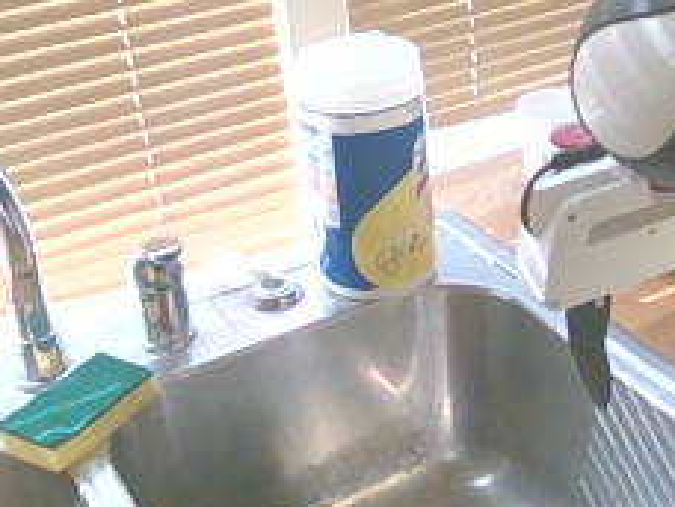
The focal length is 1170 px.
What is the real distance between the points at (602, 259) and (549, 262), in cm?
3.9
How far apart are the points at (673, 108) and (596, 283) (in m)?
0.210
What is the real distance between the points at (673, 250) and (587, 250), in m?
0.069
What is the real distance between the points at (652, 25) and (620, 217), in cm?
20.3
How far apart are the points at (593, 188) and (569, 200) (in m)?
0.018
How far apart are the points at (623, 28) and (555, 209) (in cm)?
16.5
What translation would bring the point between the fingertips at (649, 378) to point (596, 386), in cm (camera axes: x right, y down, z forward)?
-4.1, -0.2, -3.3
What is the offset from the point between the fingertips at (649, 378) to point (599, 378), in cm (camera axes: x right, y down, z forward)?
-4.0, -0.9, -4.2
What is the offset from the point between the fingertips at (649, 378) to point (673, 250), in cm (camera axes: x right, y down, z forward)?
0.3, -9.3, -6.2
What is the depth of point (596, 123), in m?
0.557
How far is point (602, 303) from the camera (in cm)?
72.4
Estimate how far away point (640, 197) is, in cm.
69.8
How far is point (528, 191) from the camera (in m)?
0.673
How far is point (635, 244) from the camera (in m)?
0.709
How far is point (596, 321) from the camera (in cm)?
72.7
